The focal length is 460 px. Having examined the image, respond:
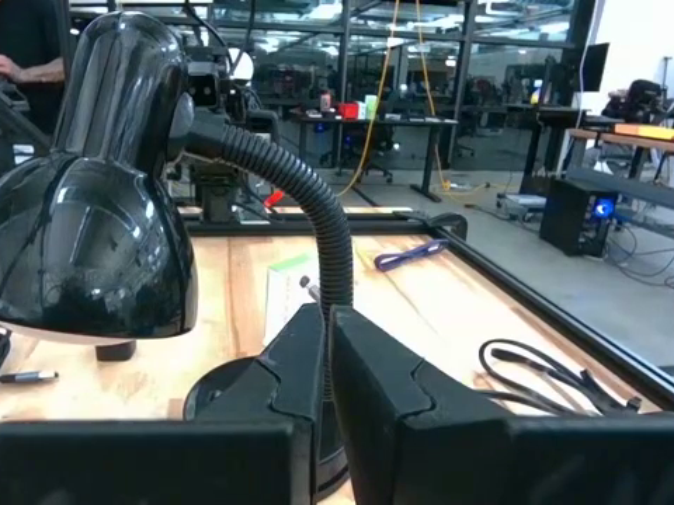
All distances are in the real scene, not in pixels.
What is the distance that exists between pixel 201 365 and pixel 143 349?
61 mm

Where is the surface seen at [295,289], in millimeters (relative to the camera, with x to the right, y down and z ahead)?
(-41, 35, 432)

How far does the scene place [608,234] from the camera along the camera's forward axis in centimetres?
340.9

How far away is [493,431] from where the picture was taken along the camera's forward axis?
0.040 metres

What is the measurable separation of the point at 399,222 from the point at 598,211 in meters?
2.909

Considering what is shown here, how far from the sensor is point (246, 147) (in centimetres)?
23.2

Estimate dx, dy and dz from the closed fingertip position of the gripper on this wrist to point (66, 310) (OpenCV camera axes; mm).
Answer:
(-106, 5, 61)

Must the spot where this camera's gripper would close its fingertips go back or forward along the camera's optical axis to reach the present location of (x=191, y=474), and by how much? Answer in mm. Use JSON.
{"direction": "back", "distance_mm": 74}

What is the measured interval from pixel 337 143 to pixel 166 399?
13.790 feet

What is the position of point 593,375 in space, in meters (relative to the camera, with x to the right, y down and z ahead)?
(0.235, 0.114, 0.448)

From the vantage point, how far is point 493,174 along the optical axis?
5.007 metres

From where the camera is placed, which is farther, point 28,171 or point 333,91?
point 333,91

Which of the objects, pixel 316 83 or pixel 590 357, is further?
pixel 316 83

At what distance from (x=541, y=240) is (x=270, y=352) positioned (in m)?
3.846

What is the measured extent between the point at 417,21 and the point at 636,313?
331.9 cm

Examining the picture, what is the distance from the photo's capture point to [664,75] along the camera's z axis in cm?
406.2

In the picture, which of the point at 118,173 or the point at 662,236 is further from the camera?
the point at 662,236

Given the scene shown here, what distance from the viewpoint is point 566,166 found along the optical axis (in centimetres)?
377.9

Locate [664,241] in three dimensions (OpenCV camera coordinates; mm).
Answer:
(2263, -75, 3403)

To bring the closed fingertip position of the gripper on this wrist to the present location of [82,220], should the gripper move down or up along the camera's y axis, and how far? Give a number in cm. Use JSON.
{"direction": "up", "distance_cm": 3.1}

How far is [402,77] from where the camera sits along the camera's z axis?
182.09 inches

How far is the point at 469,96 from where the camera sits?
4861mm

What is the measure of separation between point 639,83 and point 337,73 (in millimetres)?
2433

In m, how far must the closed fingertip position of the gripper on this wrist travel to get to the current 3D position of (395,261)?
0.560

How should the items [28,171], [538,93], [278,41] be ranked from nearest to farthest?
1. [28,171]
2. [538,93]
3. [278,41]

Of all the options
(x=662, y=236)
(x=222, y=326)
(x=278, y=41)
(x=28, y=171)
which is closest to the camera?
(x=28, y=171)

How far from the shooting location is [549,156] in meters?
4.064
